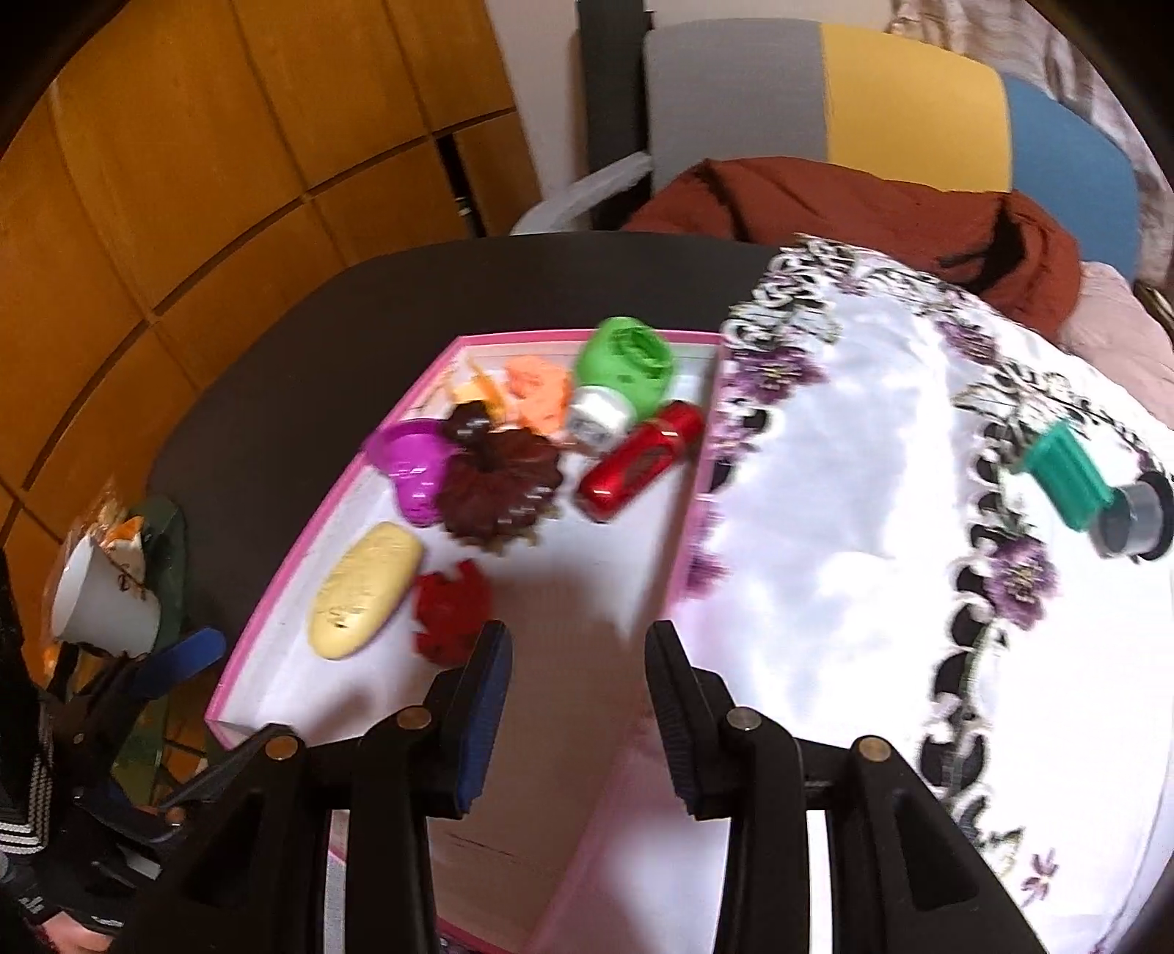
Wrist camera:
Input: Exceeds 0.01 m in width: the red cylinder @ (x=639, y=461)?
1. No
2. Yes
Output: 2. Yes
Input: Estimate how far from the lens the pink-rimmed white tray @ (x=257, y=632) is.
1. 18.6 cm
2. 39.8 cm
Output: 1. 18.6 cm
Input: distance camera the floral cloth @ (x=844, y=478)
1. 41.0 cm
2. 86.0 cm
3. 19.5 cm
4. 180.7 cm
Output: 3. 19.5 cm
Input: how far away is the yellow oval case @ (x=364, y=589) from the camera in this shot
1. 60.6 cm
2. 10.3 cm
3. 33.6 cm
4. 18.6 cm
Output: 4. 18.6 cm
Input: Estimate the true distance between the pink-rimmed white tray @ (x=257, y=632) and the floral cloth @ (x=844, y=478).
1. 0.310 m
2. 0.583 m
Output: 1. 0.310 m
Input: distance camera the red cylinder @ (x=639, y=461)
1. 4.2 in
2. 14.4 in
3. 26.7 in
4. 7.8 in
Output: 4. 7.8 in
